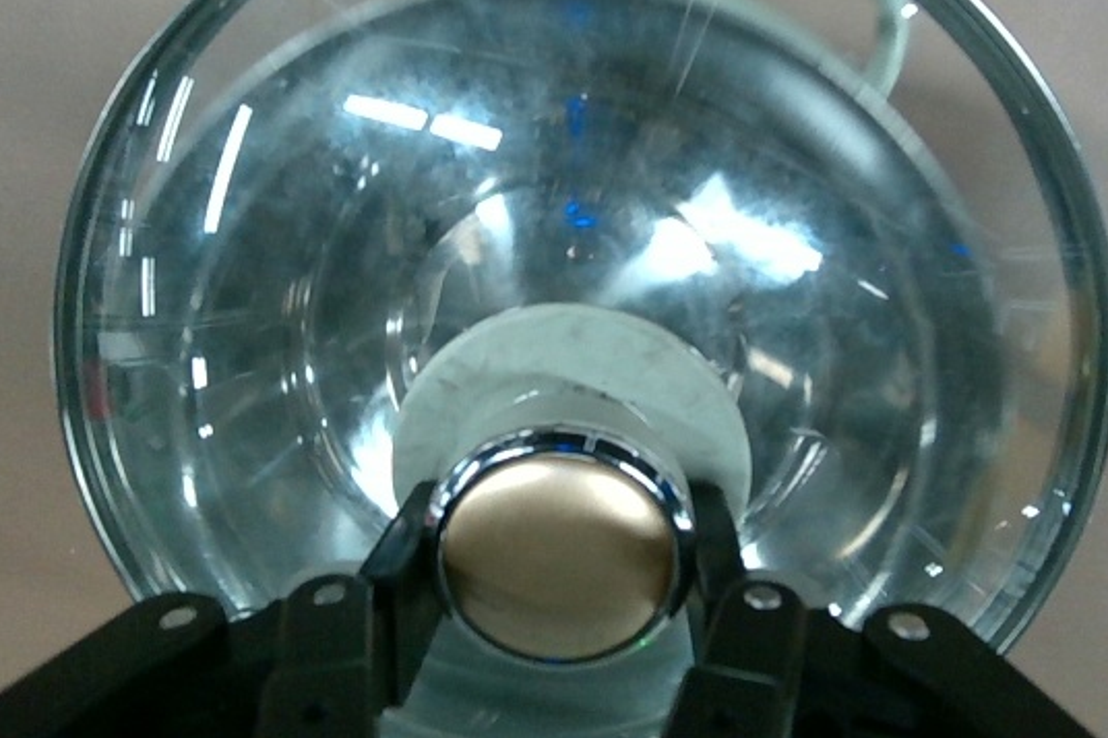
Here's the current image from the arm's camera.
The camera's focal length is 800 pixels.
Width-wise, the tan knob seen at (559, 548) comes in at 39 millimetres.
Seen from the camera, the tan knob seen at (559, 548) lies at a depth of 133 millimetres.
